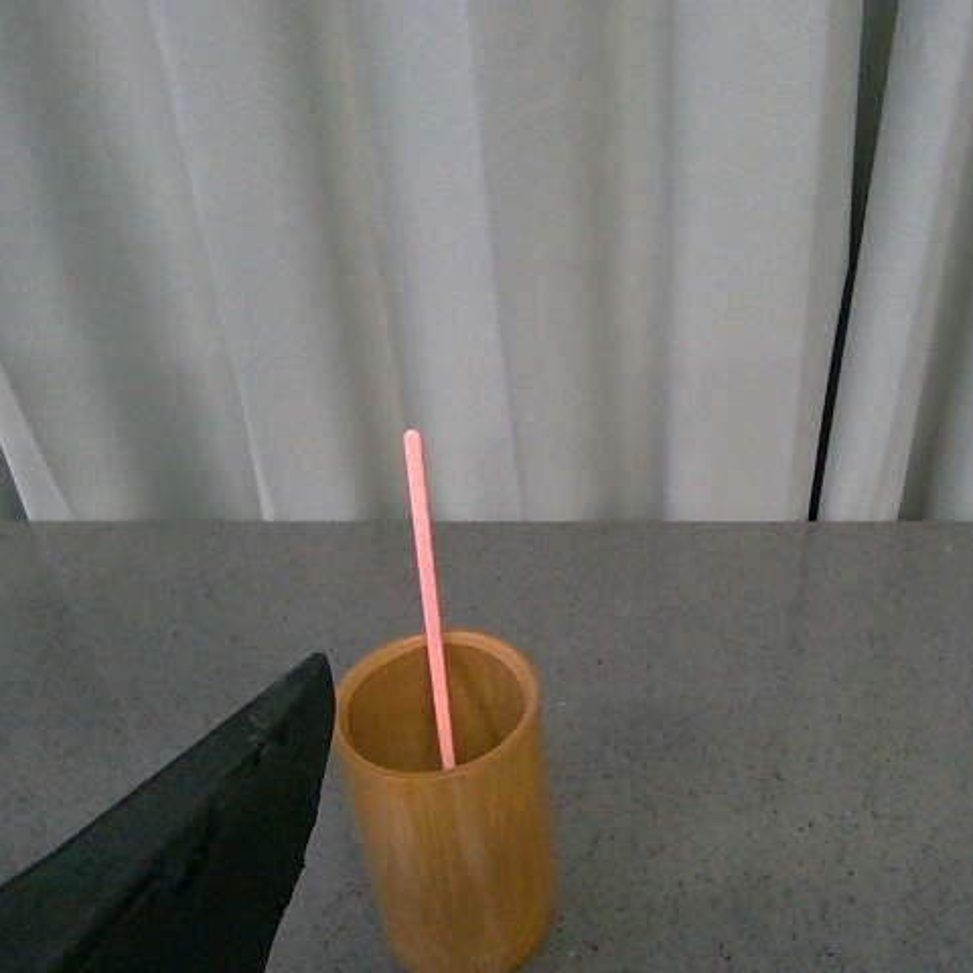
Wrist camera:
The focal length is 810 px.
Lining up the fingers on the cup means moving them 0.054 m to the left and 0.178 m down.
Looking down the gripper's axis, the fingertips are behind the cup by 0.110 m.
